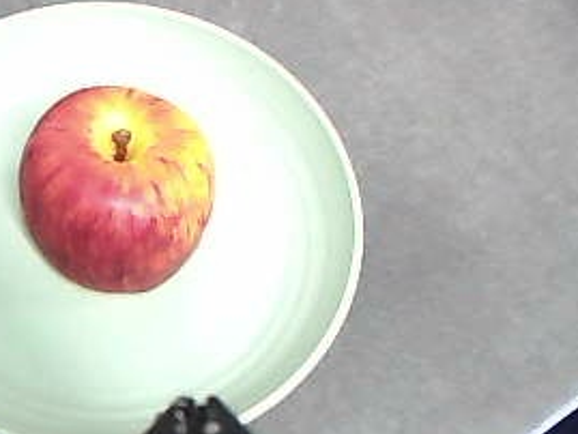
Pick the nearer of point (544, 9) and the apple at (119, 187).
apple at (119, 187)
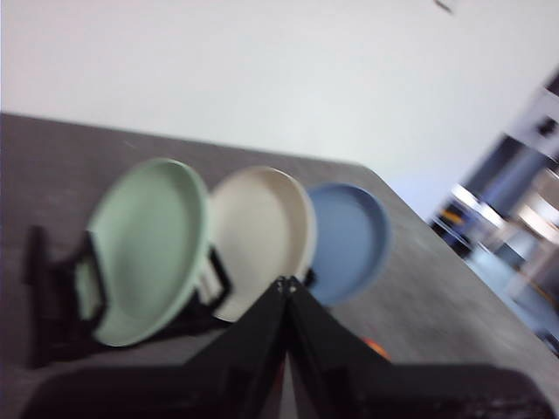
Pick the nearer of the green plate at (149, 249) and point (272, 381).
point (272, 381)
